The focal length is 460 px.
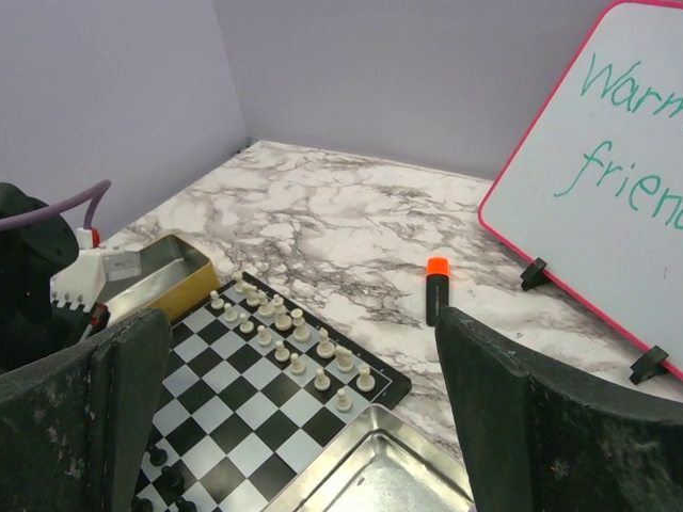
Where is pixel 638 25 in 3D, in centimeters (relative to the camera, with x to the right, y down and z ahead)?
(31.8, -24.8, 51.1)

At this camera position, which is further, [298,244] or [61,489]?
[298,244]

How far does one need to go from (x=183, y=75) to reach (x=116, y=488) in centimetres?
89.3

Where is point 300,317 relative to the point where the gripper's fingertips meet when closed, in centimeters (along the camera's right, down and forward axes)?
(-3.1, 4.6, 34.6)

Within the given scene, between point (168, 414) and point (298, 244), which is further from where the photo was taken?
point (298, 244)

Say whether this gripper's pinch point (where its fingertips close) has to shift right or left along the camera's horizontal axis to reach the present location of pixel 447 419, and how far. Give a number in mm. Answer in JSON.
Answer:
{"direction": "right", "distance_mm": 113}

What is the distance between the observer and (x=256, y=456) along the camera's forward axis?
0.414 metres

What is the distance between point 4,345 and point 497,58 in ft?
2.175

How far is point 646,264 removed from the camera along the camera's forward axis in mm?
463

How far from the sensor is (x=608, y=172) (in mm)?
509

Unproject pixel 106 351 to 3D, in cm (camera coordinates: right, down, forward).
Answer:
(-5.4, 2.2, 10.3)

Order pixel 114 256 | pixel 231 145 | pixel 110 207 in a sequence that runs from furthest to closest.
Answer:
pixel 231 145 → pixel 110 207 → pixel 114 256

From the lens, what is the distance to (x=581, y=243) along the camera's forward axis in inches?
20.44

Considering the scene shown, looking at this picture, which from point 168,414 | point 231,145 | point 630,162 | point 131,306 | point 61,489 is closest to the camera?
point 61,489

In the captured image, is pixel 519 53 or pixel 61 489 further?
pixel 519 53

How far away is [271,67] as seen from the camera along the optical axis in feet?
2.925

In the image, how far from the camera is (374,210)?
0.732 m

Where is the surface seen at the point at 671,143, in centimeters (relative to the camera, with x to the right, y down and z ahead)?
(32.1, -11.0, 46.6)

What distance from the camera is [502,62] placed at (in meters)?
0.652

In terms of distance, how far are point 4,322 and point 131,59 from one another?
603 mm

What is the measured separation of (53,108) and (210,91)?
315mm

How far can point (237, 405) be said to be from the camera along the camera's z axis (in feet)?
1.501

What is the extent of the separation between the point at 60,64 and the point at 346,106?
1.541 ft

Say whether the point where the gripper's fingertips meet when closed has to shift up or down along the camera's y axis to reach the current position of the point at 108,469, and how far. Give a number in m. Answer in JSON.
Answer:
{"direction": "down", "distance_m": 0.030}

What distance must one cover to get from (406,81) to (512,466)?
2.415 feet

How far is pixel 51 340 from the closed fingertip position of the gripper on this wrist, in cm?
31.2

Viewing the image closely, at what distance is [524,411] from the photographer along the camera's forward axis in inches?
3.44
